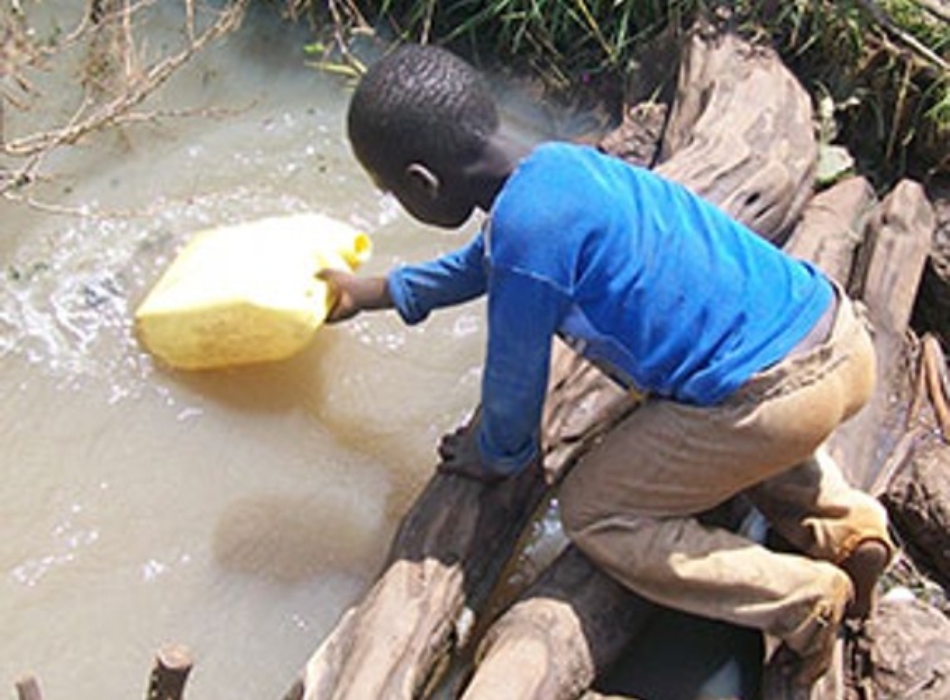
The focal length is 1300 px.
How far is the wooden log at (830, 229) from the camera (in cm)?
403.1
